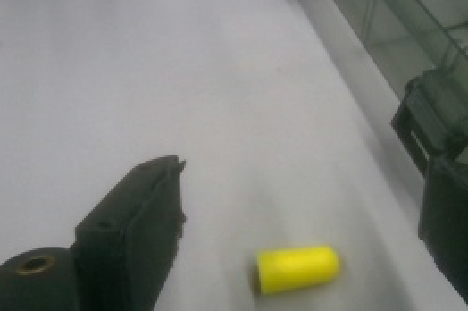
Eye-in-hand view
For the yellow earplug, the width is 0.5 inches.
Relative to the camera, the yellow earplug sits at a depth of 4.4 inches.
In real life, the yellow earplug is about 1.0 inches long.
